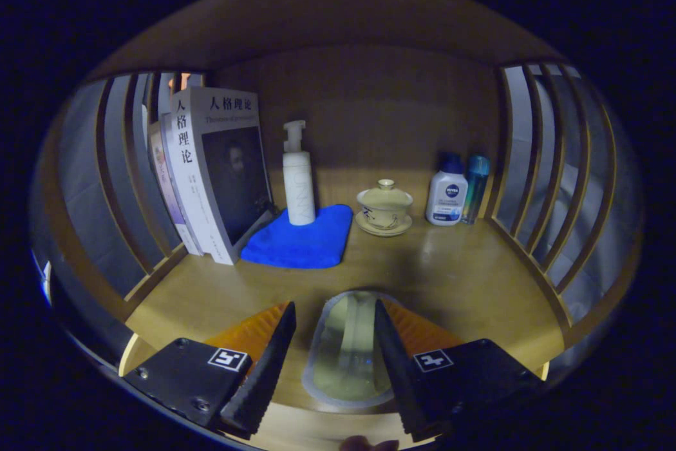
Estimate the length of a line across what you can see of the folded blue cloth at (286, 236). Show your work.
Physical size ≈ 12.8 cm
Endpoints: (252, 236), (347, 236)
Apparent size = 347 − 252 = 95 px
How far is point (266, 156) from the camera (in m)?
0.32
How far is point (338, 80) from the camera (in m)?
0.24
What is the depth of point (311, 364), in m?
0.12
